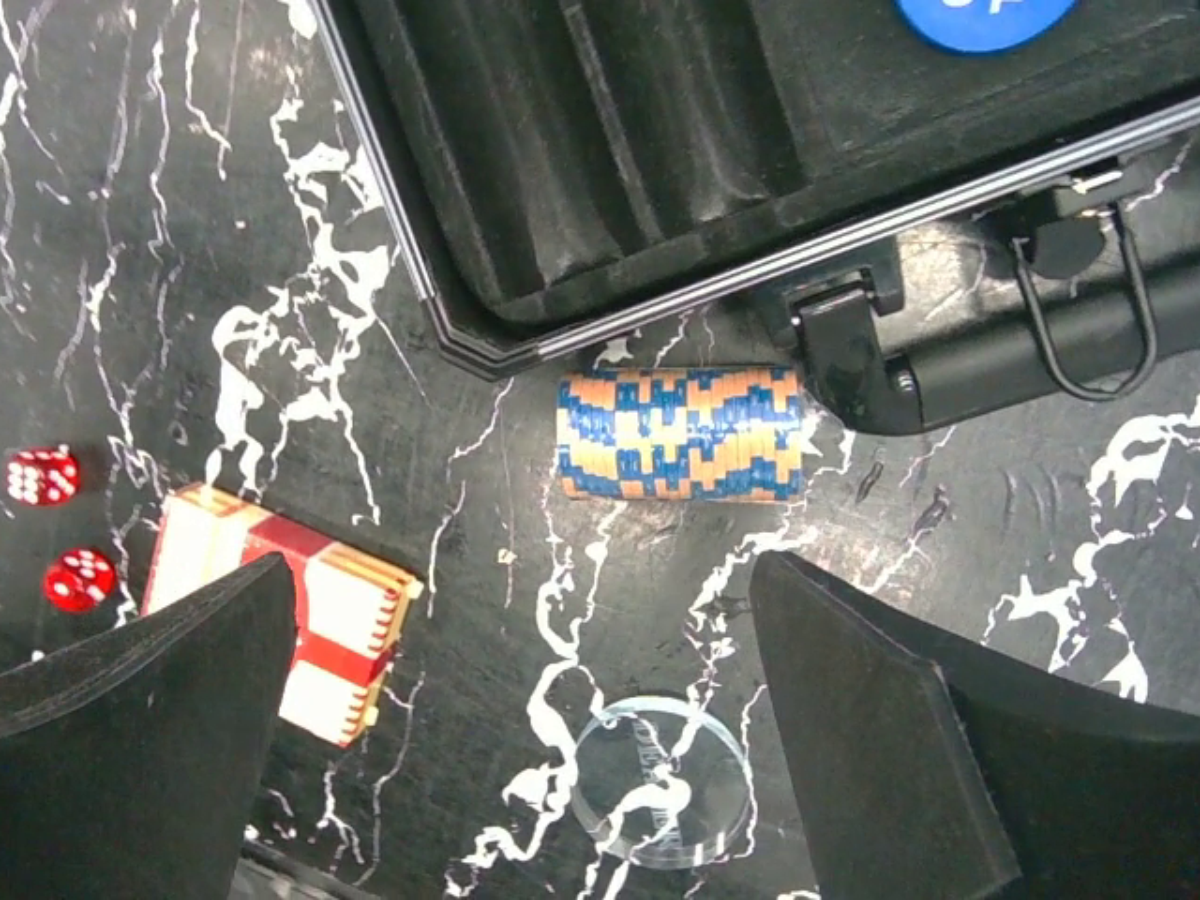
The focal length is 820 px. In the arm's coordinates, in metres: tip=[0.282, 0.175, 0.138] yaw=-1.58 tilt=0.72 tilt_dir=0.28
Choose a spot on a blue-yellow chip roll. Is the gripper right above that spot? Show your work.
Blue-yellow chip roll: pixel (670, 432)
Spot straight below the gripper: (597, 469)
Offset right in the picture ≈ 0.020 m
Offset up in the picture ≈ 0.011 m
Picture right, in the arm's axes = (cos(yaw), sin(yaw)) = (cos(-1.58), sin(-1.58)) = (-0.009, -1.000)
Picture up, in the arm's axes = (-sin(yaw), cos(yaw)) = (1.000, -0.009)
Move = offset right · picture right + offset up · picture up = 0.020 · (-0.009, -1.000) + 0.011 · (1.000, -0.009) = (0.011, -0.020) m
Target = tip + move = (0.282, 0.175) + (0.011, -0.020) = (0.293, 0.155) m
Distance to move = √(0.011² + (-0.020)²) = 0.023 m
Lined up (within 0.02 m)? 0.023 ≥ 0.02, so no
